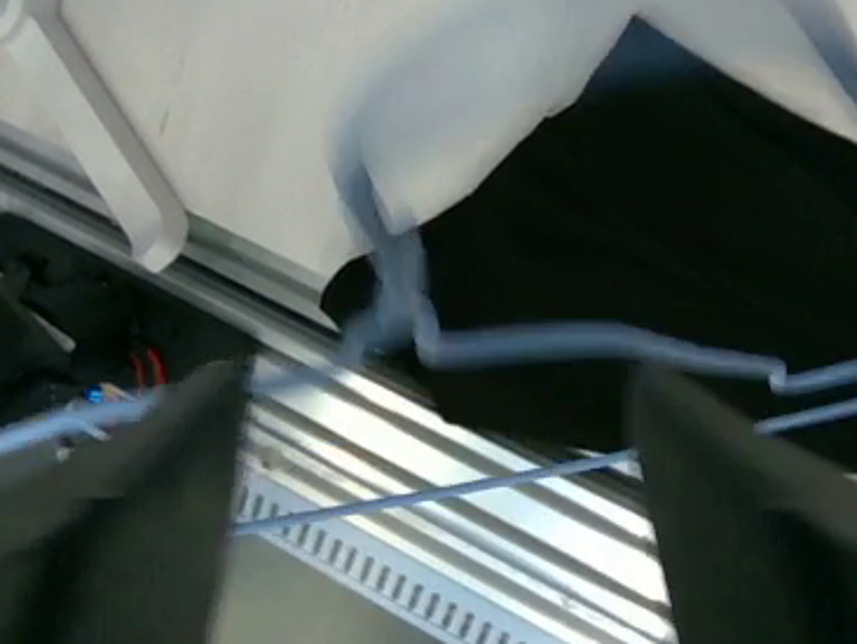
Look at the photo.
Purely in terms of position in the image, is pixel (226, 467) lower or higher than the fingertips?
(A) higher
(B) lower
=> B
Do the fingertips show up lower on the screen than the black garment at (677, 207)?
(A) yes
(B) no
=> A
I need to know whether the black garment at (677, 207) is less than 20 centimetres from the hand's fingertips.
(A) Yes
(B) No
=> B
